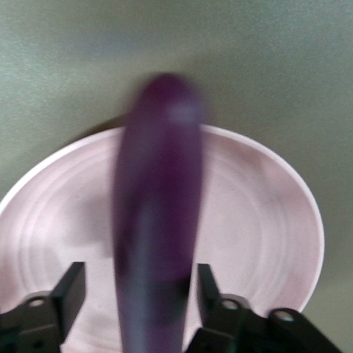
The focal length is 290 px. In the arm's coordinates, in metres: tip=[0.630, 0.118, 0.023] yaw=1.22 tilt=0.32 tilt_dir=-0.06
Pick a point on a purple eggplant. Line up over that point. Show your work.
Purple eggplant: at (157, 213)
Spot straight below the gripper: (141, 287)
Gap right in the image ≈ 0.010 m
Gap up in the image ≈ 0.052 m
Image right, in the arm's axes = (cos(yaw), sin(yaw)) = (cos(1.22), sin(1.22)) = (0.344, 0.939)
Image up, in the arm's axes = (-sin(yaw), cos(yaw)) = (-0.939, 0.344)
Move = gap right · image right + gap up · image up = 0.010 · (0.344, 0.939) + 0.052 · (-0.939, 0.344) = (-0.045, 0.027) m
Target = tip + move = (0.630, 0.118) + (-0.045, 0.027) = (0.585, 0.145) m
Distance to move = √((-0.045)² + 0.027²) = 0.052 m
Lined up to begin with (within 0.02 m)? 0.052 ≥ 0.02, so no
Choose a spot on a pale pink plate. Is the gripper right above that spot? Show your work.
Pale pink plate: at (256, 220)
Spot straight below the gripper: (141, 287)
Gap right in the image ≈ 0.075 m
Gap up in the image ≈ 0.026 m
Image right, in the arm's axes = (cos(yaw), sin(yaw)) = (cos(1.22), sin(1.22)) = (0.344, 0.939)
Image up, in the arm's axes = (-sin(yaw), cos(yaw)) = (-0.939, 0.344)
Move = gap right · image right + gap up · image up = 0.075 · (0.344, 0.939) + 0.026 · (-0.939, 0.344) = (0.001, 0.079) m
Target = tip + move = (0.630, 0.118) + (0.001, 0.079) = (0.631, 0.197) m
Distance to move = √(0.001² + 0.079²) = 0.079 m
Lined up (within 0.02 m)? 0.079 ≥ 0.02, so no
